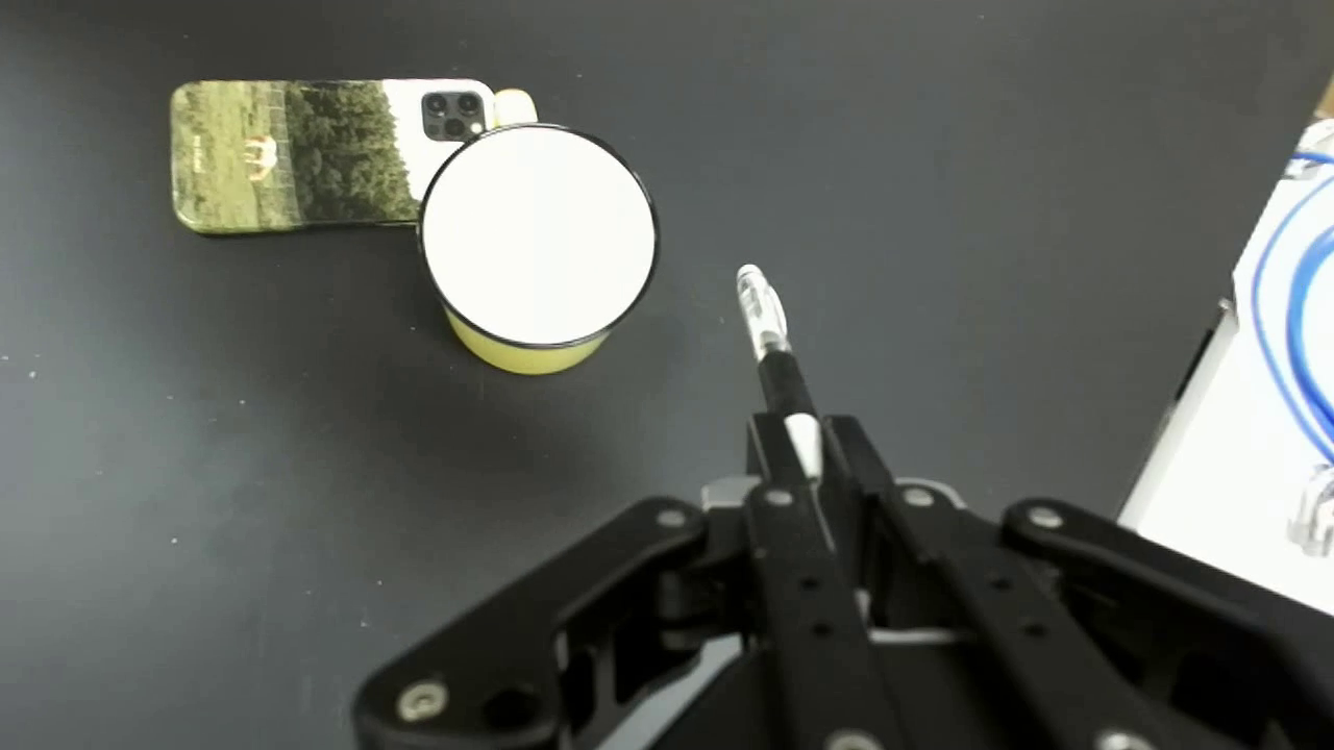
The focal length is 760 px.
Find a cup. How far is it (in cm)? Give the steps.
Position in the image: (539, 215)
Edges: (449, 158), (616, 325)
Size in pixels = √((616 - 449)² + (325 - 158)²) = 236 px
Physical size ≈ 9.3 cm
Depth = focal length × physical size / size in pixels = 760 × 9.3 / 236 = 29.9 cm
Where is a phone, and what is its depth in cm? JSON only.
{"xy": [298, 152], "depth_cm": 36.7}
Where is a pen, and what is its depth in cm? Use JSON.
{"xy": [762, 308], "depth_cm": 20.9}
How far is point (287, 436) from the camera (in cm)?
35.0
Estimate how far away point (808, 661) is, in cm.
8.2
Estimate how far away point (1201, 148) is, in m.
0.50
